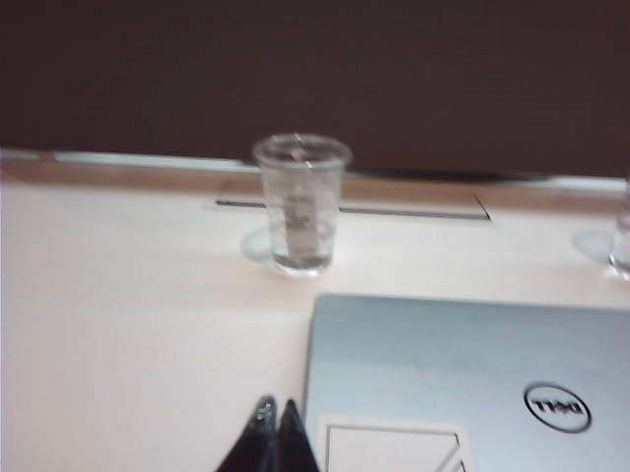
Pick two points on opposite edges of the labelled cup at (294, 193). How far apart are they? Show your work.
Real size: about 14.0 cm
Opposite edges: (280, 267), (306, 134)
Size in the image = sqrt((306 - 280)^2 + (267 - 134)^2) = 136 px
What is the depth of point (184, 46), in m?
0.625
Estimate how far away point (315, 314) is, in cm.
36.9
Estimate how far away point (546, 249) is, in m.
0.531
